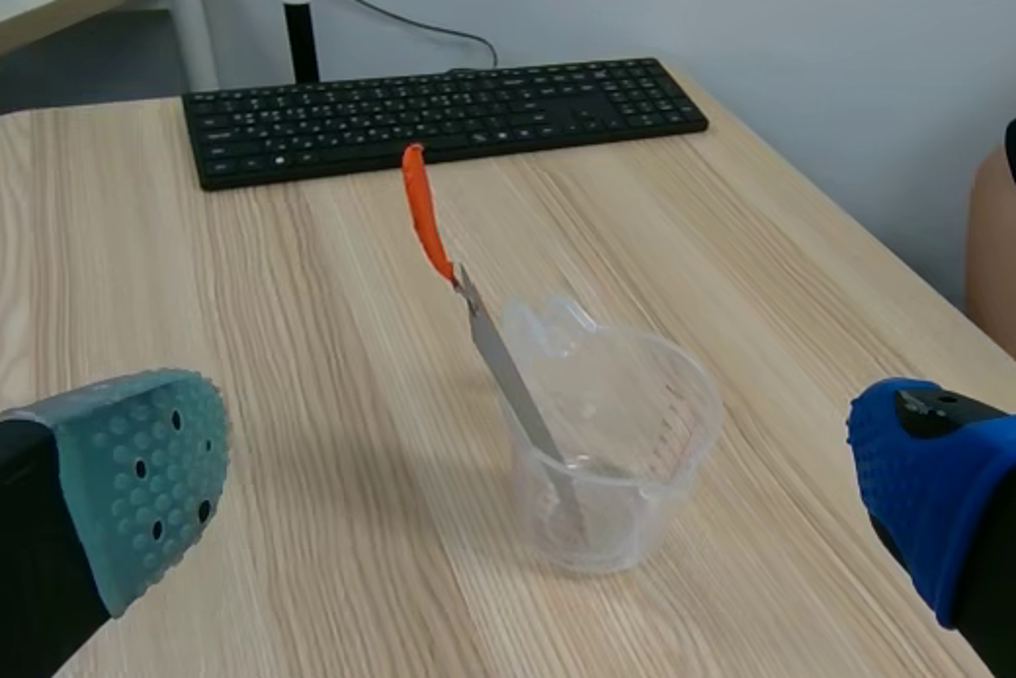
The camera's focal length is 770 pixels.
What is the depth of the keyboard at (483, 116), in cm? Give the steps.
Real span ≈ 41.2 cm
Edge pixels: (190, 143), (690, 97)
Span in pixels = √((690 − 190)² + (143 − 97)²) = 502 px
Depth = focal length × real span ÷ span in pixels = 770 × 41.2 ÷ 502 = 63.2 cm
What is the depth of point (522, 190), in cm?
58.1
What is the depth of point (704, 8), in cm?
73.9
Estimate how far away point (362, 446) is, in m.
0.400
